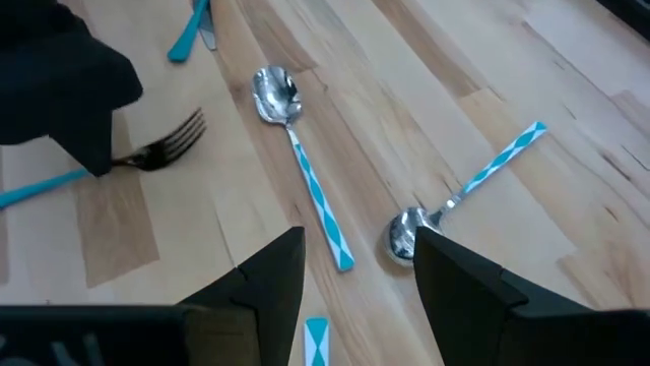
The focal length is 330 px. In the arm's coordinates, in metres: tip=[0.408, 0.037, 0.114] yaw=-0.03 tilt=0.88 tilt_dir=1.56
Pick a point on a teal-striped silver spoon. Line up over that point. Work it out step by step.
Teal-striped silver spoon: at (301, 162)
Spot straight below the gripper: (352, 302)
Gap right in the image ≈ -0.036 m
Gap up in the image ≈ 0.097 m
Image right, in the arm's axes = (cos(yaw), sin(yaw)) = (cos(-0.03), sin(-0.03)) = (1.000, -0.030)
Image up, in the arm's axes = (-sin(yaw), cos(yaw)) = (0.030, 1.000)
Move = gap right × image right + gap up × image up = -0.036 × (1.000, -0.030) + 0.097 × (0.030, 1.000) = (-0.033, 0.098) m
Goal = tip + move = (0.408, 0.037) + (-0.033, 0.098) = (0.375, 0.135) m
Distance to move = √((-0.033)² + 0.098²) = 0.103 m
Lined up before the move (within 0.02 m)? 0.103 ≥ 0.02, so no
